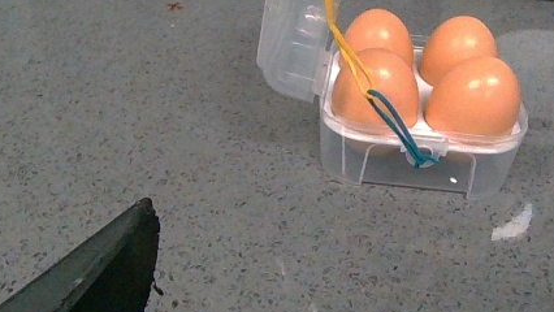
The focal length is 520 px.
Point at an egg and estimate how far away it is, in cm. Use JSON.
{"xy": [461, 39], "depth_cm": 26.9}
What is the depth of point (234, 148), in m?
0.272
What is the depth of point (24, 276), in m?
0.199
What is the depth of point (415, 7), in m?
0.457
